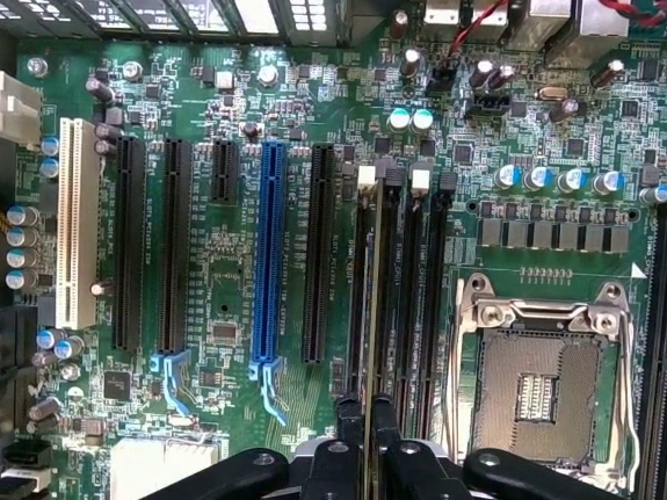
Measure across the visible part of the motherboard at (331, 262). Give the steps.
True span ≈ 27.2 cm
Edges: (11, 285), (655, 239)
Span in pixels = √((655 − 11)² + (285 − 239)²) = 646 px
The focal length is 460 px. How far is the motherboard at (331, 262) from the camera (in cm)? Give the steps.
Depth = focal length × true span ÷ span in pixels = 460 × 27.2 ÷ 646 = 19.4 cm
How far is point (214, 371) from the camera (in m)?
0.200
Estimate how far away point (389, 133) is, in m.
0.191
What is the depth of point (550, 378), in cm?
19.2
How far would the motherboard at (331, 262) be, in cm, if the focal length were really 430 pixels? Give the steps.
Depth = focal length × true span ÷ span in pixels = 430 × 27.2 ÷ 646 = 18.1 cm
